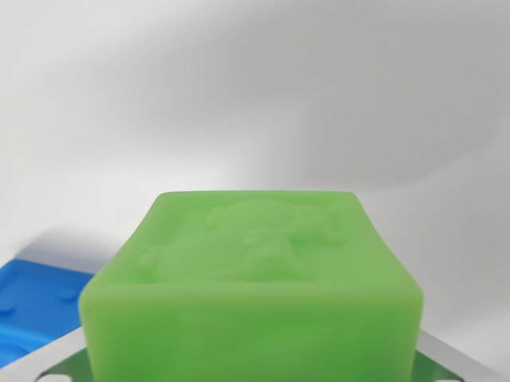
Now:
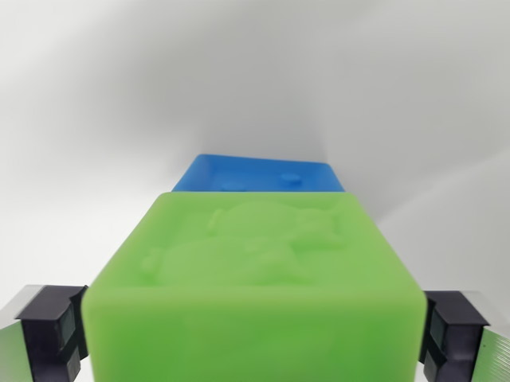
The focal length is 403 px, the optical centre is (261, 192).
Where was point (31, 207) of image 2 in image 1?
out of view
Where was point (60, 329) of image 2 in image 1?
out of view
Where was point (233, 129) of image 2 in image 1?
[39, 246]
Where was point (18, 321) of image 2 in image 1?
out of view
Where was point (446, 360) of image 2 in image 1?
out of view
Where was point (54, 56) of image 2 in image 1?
out of view
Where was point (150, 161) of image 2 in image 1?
out of view
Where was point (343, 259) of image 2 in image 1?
moved
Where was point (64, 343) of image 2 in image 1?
out of view
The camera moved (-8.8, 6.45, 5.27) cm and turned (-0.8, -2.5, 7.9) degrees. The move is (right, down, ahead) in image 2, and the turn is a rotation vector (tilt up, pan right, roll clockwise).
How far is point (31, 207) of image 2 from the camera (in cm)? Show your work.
Match in image 1: out of view, so can't triangulate
Estimated depth: about 17.1 cm
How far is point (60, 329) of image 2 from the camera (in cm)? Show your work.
Match in image 1: out of view, so can't triangulate
Estimated depth: about 9.0 cm
